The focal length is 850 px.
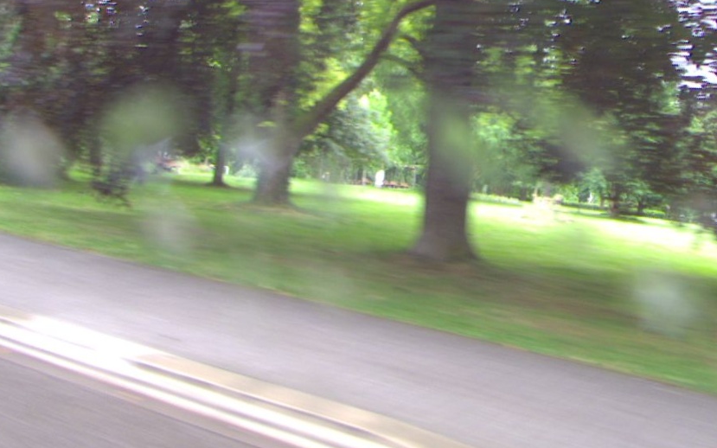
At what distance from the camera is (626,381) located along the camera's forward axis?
685cm

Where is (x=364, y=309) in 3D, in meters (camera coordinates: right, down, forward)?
(0.06, 0.83, 8.72)

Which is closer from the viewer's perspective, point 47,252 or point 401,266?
point 47,252

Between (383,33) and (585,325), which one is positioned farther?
(383,33)

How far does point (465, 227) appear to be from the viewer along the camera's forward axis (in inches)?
487

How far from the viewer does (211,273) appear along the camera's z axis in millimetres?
9843

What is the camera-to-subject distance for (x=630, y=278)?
1575 cm

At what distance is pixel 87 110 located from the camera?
48.2 ft

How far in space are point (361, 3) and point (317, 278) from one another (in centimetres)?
379

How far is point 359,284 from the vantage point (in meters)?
10.2

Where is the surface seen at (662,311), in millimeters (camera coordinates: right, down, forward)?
(3838, 1061, 10800)

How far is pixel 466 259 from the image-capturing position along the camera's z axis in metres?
12.2

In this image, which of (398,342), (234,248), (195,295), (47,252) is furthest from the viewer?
(234,248)

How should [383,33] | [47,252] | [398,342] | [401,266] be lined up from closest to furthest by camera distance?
[398,342]
[47,252]
[401,266]
[383,33]

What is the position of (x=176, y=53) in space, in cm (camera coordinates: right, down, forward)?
(-262, -238, 1226)

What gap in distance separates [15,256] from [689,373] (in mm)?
7027

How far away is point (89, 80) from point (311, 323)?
731 cm

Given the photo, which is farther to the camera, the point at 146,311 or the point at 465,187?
the point at 465,187

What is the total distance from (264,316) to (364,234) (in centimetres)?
1204

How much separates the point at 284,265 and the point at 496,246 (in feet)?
32.9

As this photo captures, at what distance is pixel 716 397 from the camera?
262 inches

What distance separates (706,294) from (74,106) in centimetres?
1061

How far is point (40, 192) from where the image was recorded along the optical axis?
20775mm
